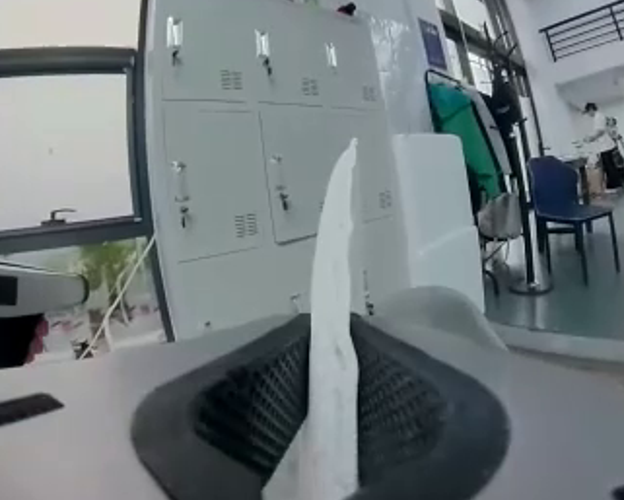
what is distance of point <224, 74> to the camera

77.9 cm.

In the actual world, point <319, 106> is how far from point <317, 181>?

roughly 28.3 cm

depth of point <560, 353>

Point <560, 353> sits about 115.7 cm away.

How far is point <275, 6> from where the picture was taken?

Roughly 82.5 cm.

Looking at this photo, is point <317, 181> or point <527, 69> farther from where the picture was taken?

Point <527, 69>, by depth.

What's the distance to point <275, 18> from the camera position?

About 83.1 cm from the camera.

What's the 3D distance point <560, 353> to point <275, 18>?

Close to 190.6 cm.

Depth reading at point <319, 106>?

Point <319, 106> sits about 96.9 cm away.

